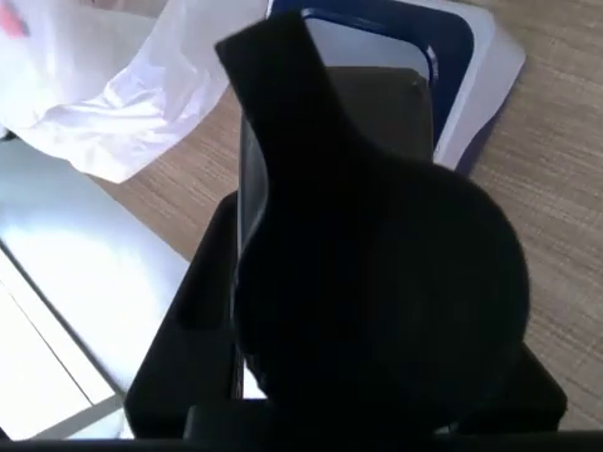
Q: does the spot at column 102, row 339 sit further than 90 centimeters away from the lens
[A] No
[B] Yes
A: B
Q: Depth of the spot at column 202, row 101 from the viewer?
[A] 24 centimeters
[B] 44 centimeters
A: A
Q: What's the additional depth of the spot at column 207, row 183 compared with the spot at column 495, row 185?
[A] 3 centimeters
[B] 6 centimeters
[C] 10 centimeters
A: C
Q: Quick one: depth of the spot at column 64, row 391?
[A] 195 centimeters
[B] 103 centimeters
[C] 700 centimeters
[D] 370 centimeters
A: A
